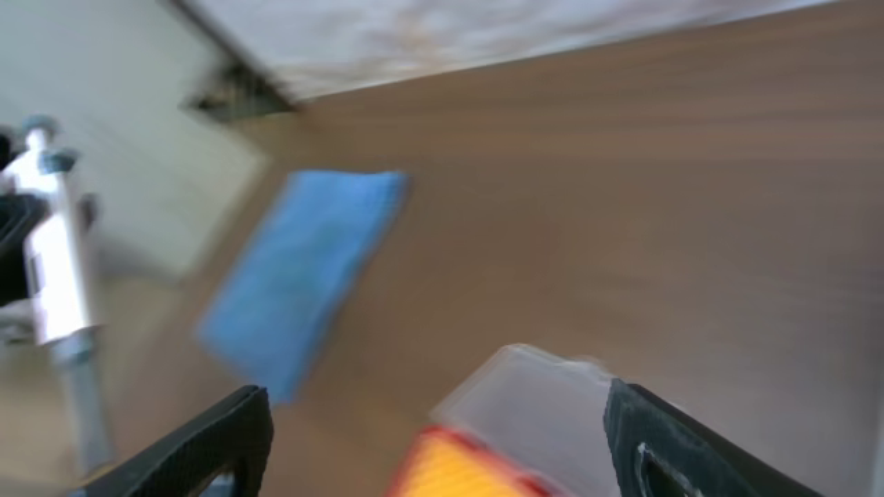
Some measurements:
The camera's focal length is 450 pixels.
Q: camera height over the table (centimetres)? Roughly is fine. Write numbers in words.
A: thirty-one centimetres
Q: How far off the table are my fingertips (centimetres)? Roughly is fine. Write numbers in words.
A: twenty-three centimetres
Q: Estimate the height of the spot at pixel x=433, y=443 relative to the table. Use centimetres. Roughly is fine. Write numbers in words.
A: six centimetres
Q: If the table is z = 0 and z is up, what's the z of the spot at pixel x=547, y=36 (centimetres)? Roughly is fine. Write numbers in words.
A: two centimetres
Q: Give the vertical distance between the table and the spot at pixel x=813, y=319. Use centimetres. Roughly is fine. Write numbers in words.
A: zero centimetres
